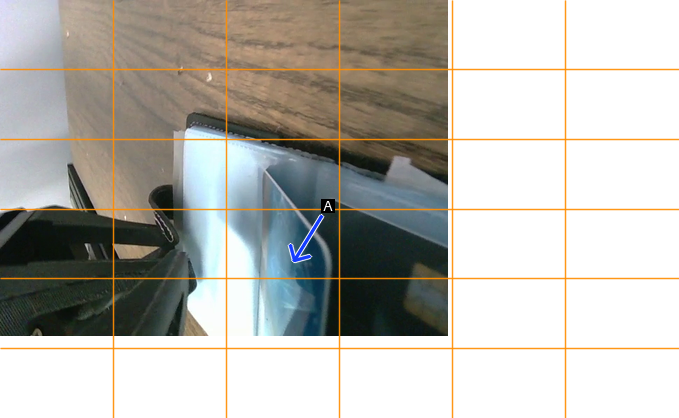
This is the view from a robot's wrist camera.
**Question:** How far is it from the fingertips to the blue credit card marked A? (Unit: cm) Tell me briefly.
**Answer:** About 3.0 cm straight-line.

